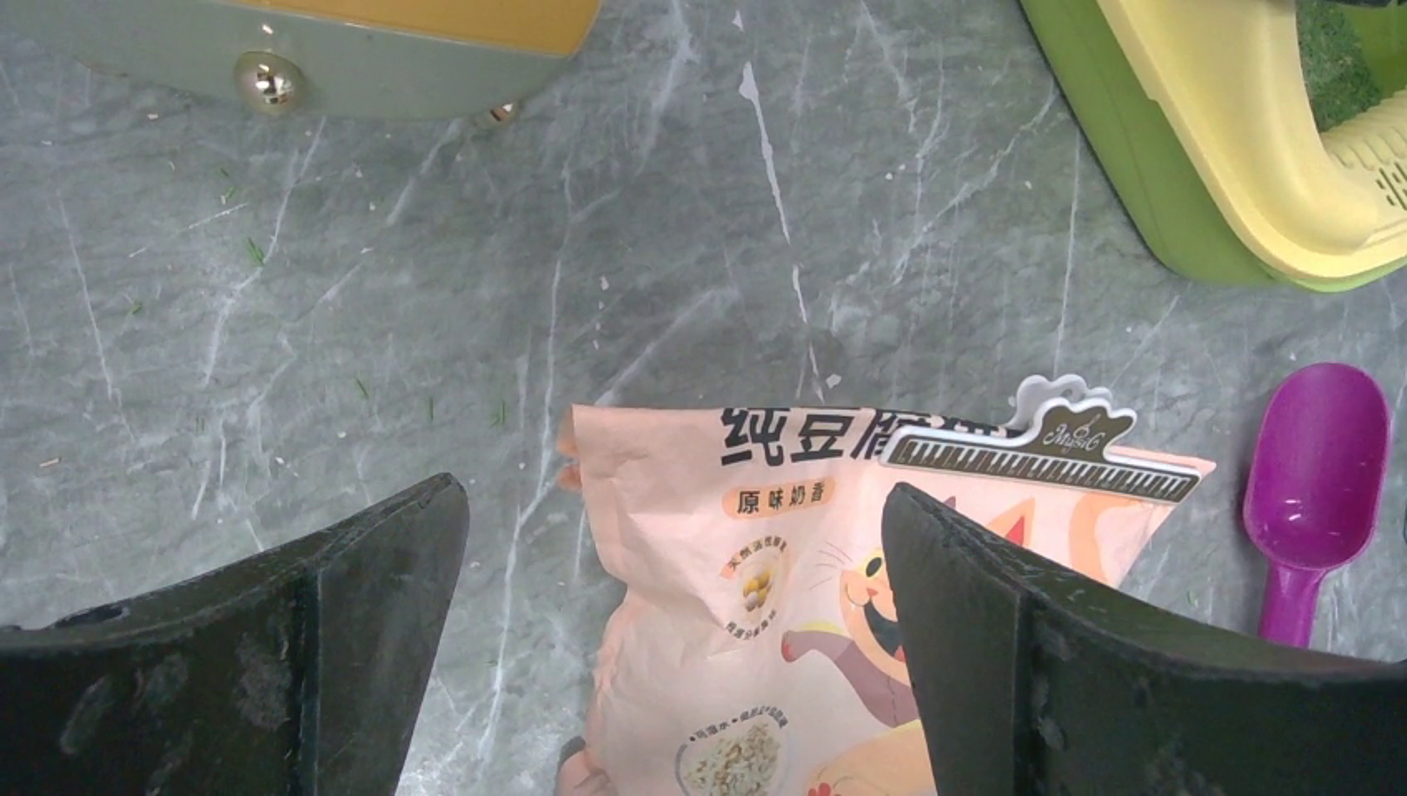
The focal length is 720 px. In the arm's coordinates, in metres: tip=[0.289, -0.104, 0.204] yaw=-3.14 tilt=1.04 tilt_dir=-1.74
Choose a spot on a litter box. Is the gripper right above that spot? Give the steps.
Litter box: pixel (1258, 183)
Where the gripper would land: (605, 489)
Offset right in the image ≈ 0.309 m
Offset up in the image ≈ 0.150 m
Image right, in the arm's axes = (cos(yaw), sin(yaw)) = (cos(-3.14), sin(-3.14)) = (-1.000, -0.002)
Image up, in the arm's axes = (-sin(yaw), cos(yaw)) = (0.002, -1.000)
Move = offset right × image right + offset up × image up = 0.309 × (-1.000, -0.002) + 0.150 × (0.002, -1.000) = (-0.309, -0.151) m
Goal = tip + move = (0.289, -0.104) + (-0.309, -0.151) = (-0.020, -0.255) m
Distance to move = √((-0.309)² + (-0.151)²) = 0.344 m
Lined up (within 0.02 m)? 0.344 ≥ 0.02, so no
